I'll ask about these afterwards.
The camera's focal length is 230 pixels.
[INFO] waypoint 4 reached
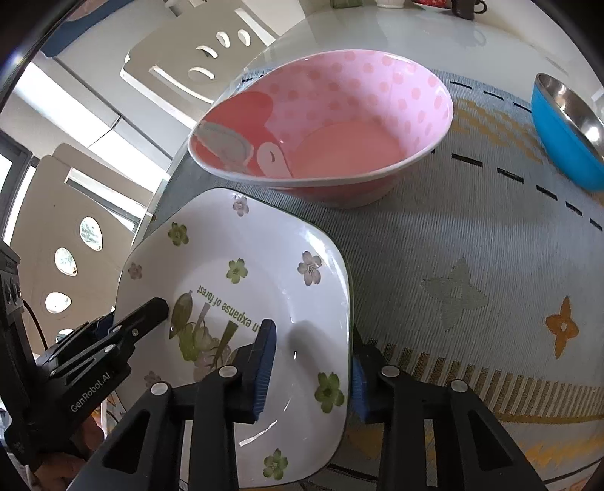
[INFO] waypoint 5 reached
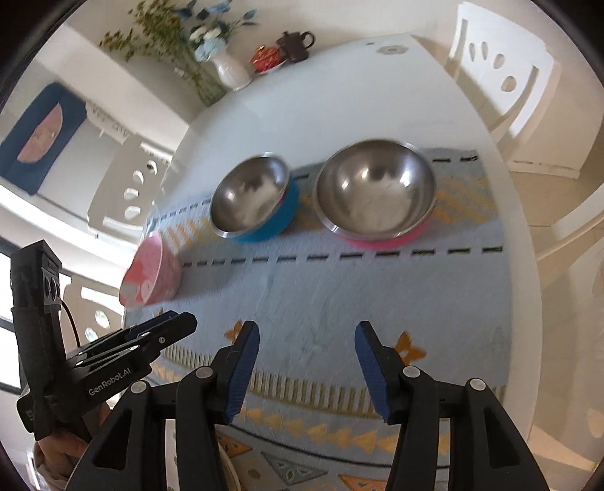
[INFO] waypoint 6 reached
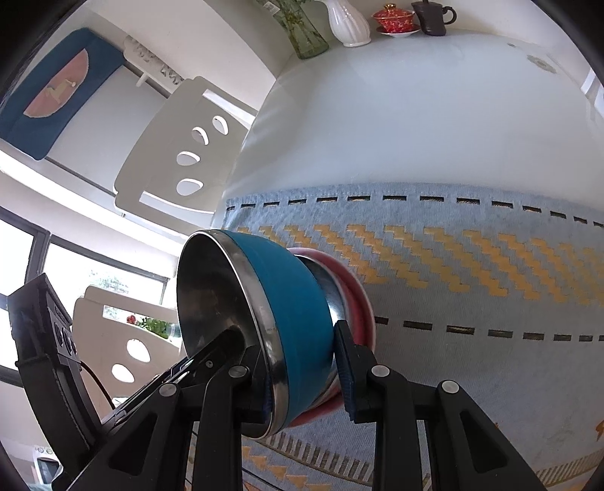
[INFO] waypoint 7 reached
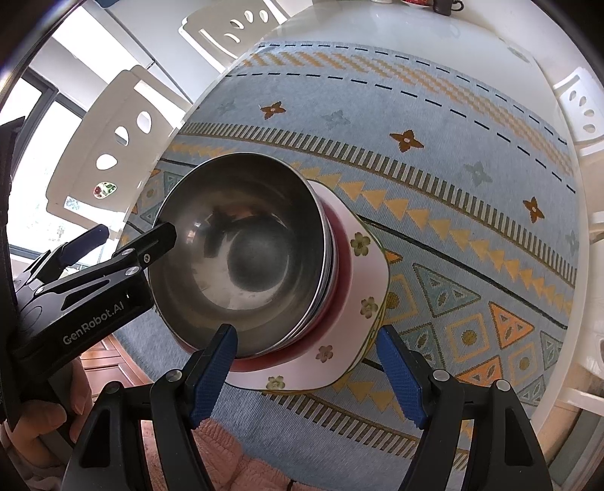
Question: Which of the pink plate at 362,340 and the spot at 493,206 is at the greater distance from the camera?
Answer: the spot at 493,206

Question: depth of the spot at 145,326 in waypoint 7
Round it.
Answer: 0.27 m

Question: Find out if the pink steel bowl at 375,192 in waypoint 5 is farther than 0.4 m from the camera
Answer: no

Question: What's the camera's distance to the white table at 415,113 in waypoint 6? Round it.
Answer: 0.23 m

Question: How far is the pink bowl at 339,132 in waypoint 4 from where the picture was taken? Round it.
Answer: 0.14 m

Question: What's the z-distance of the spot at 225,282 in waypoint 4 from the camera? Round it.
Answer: 0.14 m

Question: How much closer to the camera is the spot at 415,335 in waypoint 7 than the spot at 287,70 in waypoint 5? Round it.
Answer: 0.29 m

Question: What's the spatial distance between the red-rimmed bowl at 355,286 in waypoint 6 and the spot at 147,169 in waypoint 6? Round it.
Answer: 0.40 m

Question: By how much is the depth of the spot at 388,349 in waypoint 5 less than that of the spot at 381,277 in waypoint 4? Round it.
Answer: 0.03 m

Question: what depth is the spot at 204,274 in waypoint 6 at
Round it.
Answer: 0.15 m

